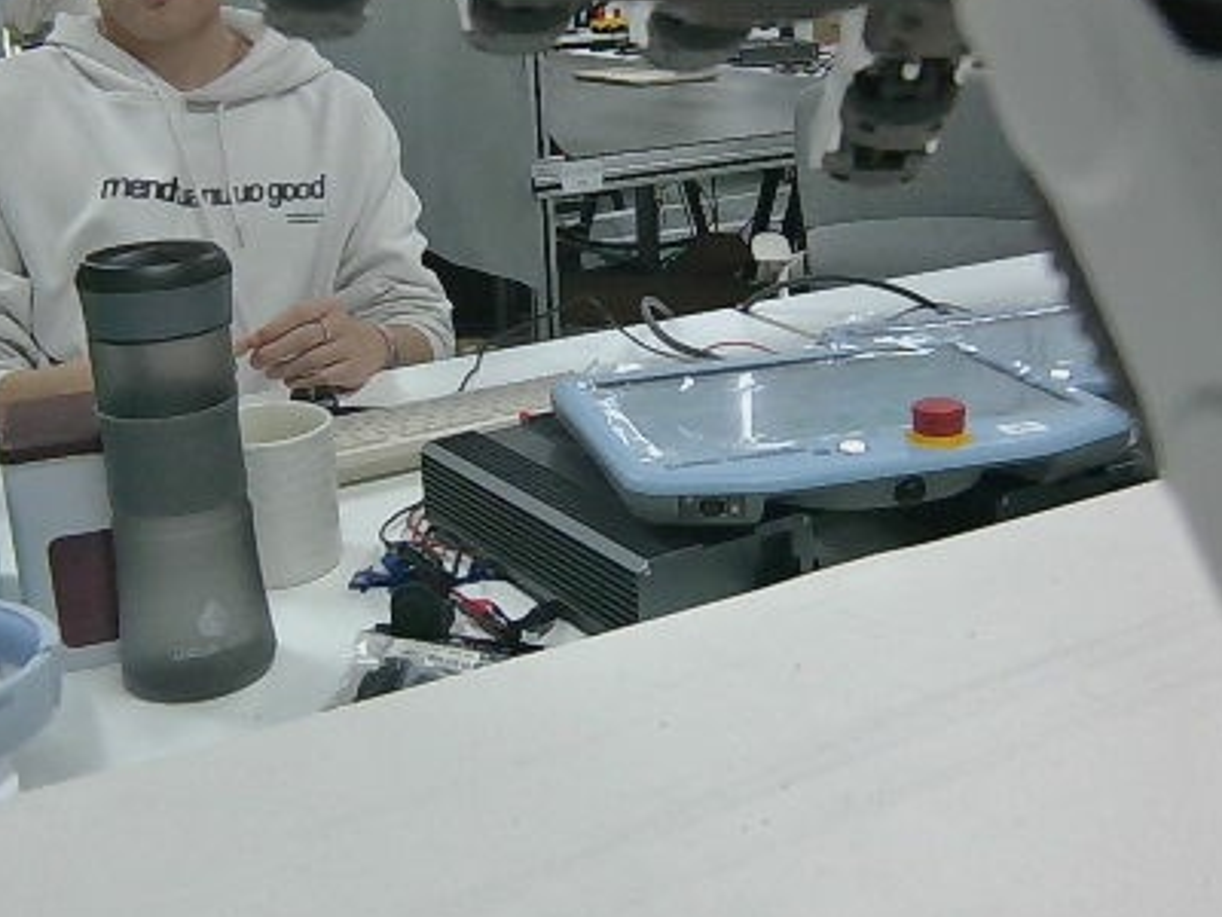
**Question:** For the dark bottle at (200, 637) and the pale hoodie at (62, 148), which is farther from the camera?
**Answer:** The pale hoodie

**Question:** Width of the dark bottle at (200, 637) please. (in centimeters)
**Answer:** 6.6 centimeters

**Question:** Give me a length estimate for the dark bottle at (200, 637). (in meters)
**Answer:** 0.236 meters

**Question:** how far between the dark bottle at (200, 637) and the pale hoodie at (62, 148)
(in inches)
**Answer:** 30.6 inches

